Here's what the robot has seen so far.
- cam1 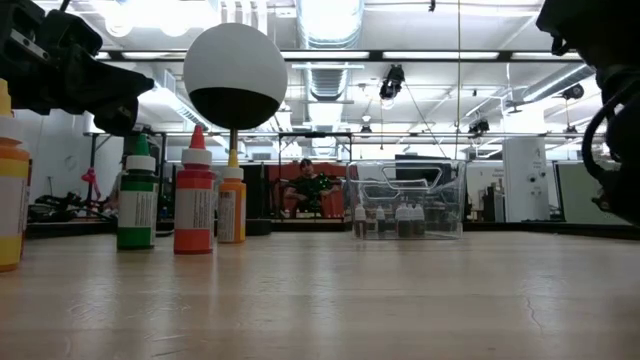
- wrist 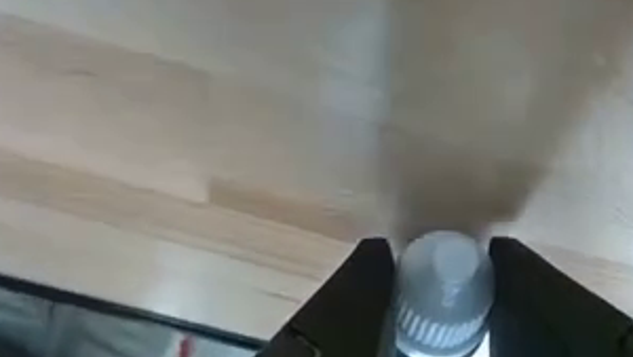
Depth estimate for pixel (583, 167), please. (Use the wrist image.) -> Maybe 87 millimetres.
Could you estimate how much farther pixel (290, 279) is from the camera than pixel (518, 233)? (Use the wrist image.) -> That's about 48 millimetres.
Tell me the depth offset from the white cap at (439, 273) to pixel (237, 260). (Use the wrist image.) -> 58 millimetres behind.
